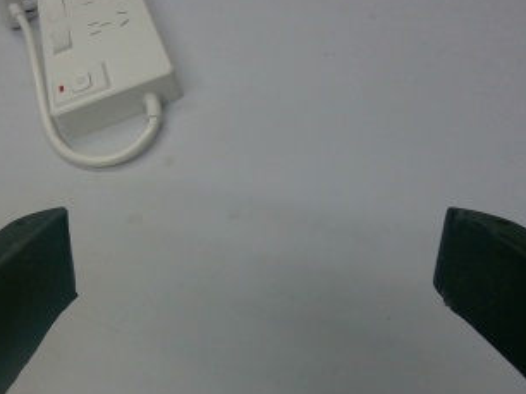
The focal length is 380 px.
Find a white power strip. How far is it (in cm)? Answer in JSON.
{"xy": [110, 81], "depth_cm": 24.6}
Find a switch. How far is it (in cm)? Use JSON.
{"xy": [59, 36], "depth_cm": 28.2}
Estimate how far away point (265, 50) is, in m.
0.273
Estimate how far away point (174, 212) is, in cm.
21.5
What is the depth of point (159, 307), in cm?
18.8
